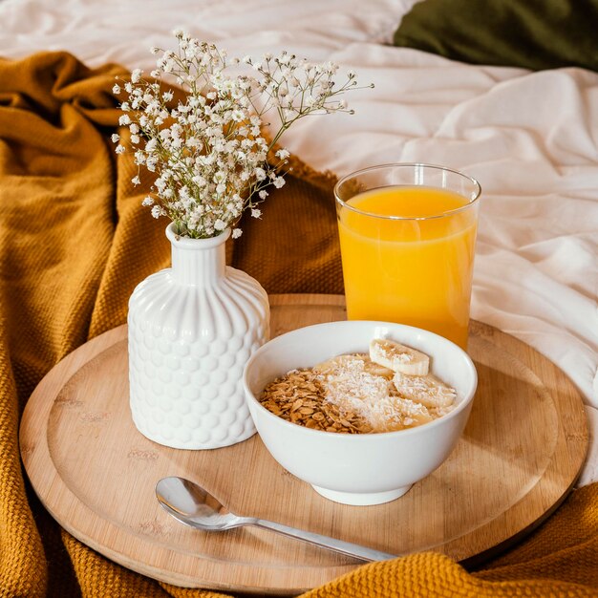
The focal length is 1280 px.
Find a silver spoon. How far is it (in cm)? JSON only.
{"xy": [223, 519], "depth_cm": 69.6}
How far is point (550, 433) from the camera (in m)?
0.77
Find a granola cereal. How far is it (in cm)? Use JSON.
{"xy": [357, 395], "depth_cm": 71.5}
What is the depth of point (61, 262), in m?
1.00
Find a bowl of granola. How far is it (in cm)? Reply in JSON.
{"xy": [360, 405], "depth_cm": 70.7}
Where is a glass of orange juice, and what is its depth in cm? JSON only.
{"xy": [409, 245], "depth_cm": 78.6}
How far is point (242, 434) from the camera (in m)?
0.77
